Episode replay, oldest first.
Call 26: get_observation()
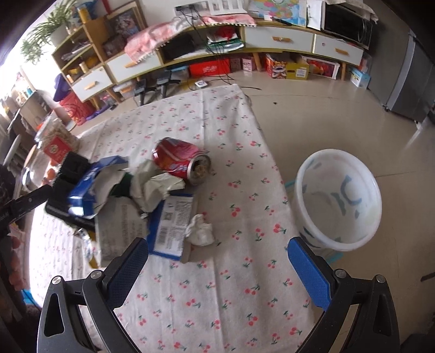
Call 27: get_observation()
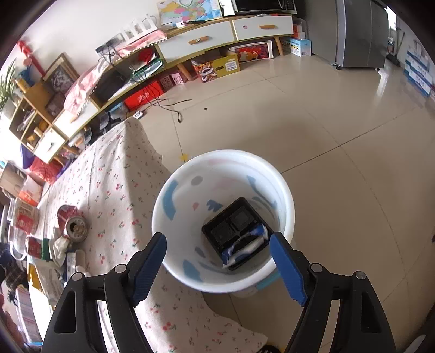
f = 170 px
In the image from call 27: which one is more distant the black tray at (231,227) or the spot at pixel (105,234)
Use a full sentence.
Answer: Seen from the camera, of the black tray at (231,227) and the spot at pixel (105,234) the further one is the black tray at (231,227).
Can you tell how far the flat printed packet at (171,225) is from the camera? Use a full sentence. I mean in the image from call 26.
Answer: The flat printed packet at (171,225) is at a depth of 8.1 inches.
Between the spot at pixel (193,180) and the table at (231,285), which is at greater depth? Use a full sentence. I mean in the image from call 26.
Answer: Between the table at (231,285) and the spot at pixel (193,180), the one that lies farther from the camera is the spot at pixel (193,180).
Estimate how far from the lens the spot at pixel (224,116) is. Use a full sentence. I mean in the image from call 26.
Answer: Judging by eye, the spot at pixel (224,116) is 12.3 inches from the camera.
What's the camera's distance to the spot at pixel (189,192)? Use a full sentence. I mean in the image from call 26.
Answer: Measured from the camera, the spot at pixel (189,192) is 9.8 inches away.
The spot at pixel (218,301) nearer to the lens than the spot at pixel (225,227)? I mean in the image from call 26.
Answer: yes
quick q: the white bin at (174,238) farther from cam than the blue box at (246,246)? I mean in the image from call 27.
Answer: no
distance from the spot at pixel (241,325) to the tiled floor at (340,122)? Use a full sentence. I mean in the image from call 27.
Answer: Measured in 3D, the distance from the spot at pixel (241,325) to the tiled floor at (340,122) is 34.1 inches.
